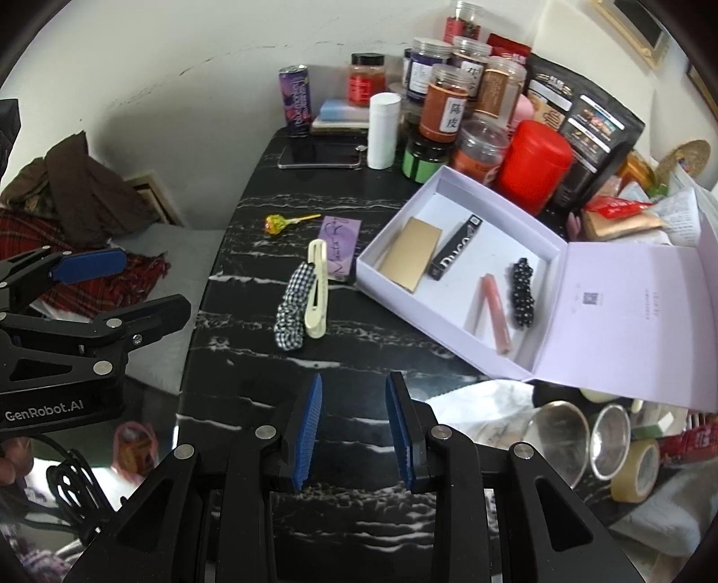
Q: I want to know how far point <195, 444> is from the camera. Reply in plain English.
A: Estimated at 24.8 cm.
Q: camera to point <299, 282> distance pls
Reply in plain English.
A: I'd estimate 29.1 cm.
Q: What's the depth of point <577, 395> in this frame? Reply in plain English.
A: The camera is 26.8 cm from point <577, 395>.
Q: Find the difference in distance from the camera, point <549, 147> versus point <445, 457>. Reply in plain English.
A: 19.7 cm more distance.
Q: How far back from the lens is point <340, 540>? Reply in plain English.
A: Maybe 21.0 cm.
